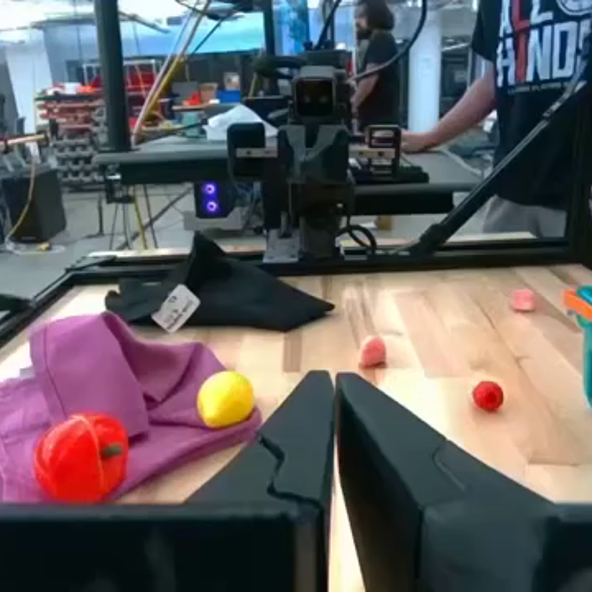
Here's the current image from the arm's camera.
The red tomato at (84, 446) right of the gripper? No.
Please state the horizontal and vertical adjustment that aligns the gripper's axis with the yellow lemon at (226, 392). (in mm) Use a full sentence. To line the gripper up with the yellow lemon at (226, 392) in its own frame, it should move 55 millimeters to the left and 149 millimeters down.
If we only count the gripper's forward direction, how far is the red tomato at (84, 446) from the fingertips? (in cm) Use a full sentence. Counting only the direction the gripper points, the red tomato at (84, 446) is ahead of the jaw tips by 18.5 centimeters.
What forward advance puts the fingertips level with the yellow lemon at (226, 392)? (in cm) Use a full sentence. Only counting the approach direction, the yellow lemon at (226, 392) is forward of the fingertip plane by 26.2 centimeters.
